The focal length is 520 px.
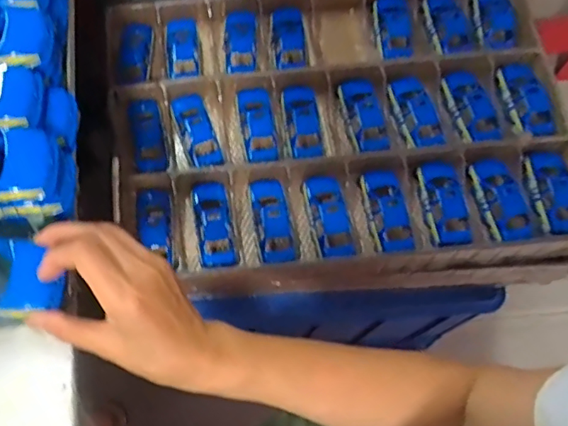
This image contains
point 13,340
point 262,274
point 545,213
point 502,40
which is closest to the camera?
point 13,340

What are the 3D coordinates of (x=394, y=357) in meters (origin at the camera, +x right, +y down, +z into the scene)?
(0.078, 0.106, 0.390)

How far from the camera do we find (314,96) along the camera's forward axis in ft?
2.717

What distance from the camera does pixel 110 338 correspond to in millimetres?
318

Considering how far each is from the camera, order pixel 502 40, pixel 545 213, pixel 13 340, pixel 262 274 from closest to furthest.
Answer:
pixel 13 340 → pixel 262 274 → pixel 545 213 → pixel 502 40

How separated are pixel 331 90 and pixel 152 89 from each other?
0.269 m

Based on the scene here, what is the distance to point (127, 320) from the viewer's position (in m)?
0.306

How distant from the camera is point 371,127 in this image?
2.752 ft

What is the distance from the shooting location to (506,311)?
1.269 meters

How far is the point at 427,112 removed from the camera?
2.768 feet

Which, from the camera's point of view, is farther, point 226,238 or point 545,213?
point 545,213

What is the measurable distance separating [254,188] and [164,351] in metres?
0.459

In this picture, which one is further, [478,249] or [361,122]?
[361,122]

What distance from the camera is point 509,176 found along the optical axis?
809mm

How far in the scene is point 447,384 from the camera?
384 mm

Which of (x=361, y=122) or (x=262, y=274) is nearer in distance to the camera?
(x=262, y=274)

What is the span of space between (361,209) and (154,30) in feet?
1.424

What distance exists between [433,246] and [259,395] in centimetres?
47.0

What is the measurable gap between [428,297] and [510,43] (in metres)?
0.430

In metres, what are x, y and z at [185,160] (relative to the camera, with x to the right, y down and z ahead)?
(-0.152, -0.078, 0.790)

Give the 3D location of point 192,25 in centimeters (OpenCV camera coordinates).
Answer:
(-15.3, -29.8, 86.8)

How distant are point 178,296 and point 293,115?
1.719 feet

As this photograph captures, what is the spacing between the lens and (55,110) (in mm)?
381
